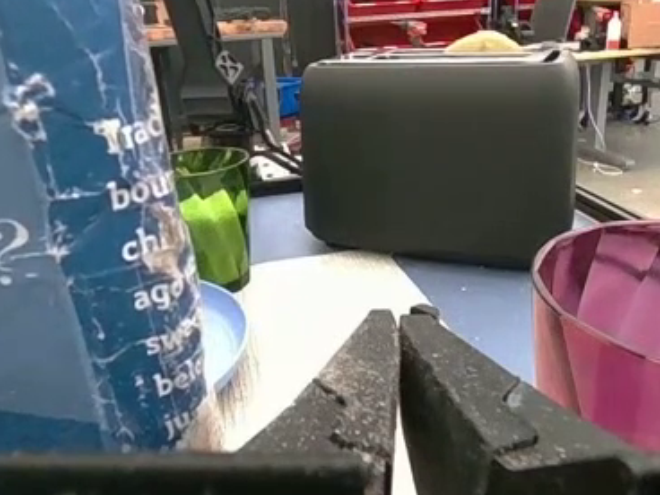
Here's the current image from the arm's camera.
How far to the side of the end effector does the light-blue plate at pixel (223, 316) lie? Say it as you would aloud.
Nine centimetres left

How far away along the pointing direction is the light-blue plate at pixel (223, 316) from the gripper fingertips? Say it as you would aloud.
Twenty-eight centimetres

